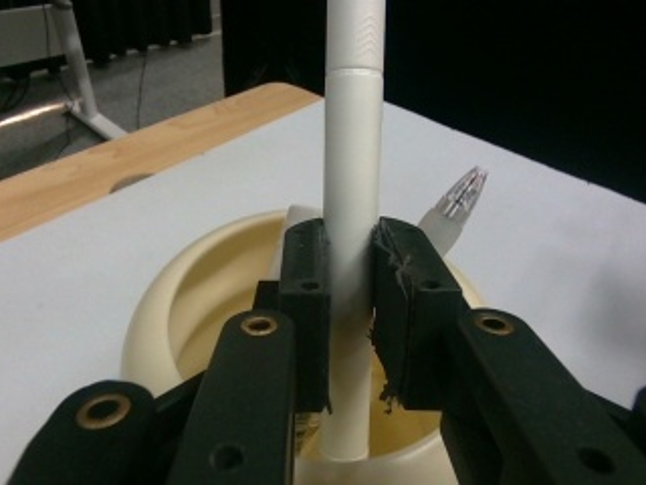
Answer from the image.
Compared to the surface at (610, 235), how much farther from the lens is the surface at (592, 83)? 23.1cm
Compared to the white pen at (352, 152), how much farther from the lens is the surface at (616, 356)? 15.2cm
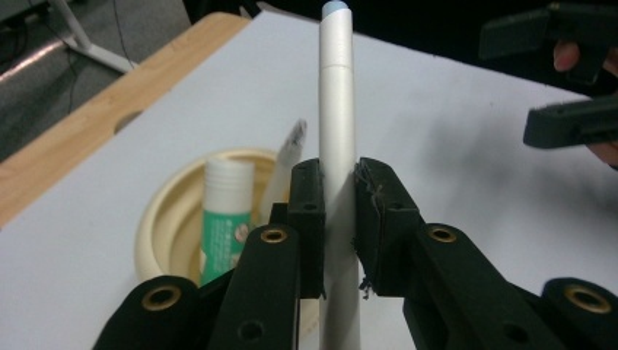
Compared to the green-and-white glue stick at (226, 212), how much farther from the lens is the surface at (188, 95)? 19.9cm
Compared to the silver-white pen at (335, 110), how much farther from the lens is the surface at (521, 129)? 22.7cm
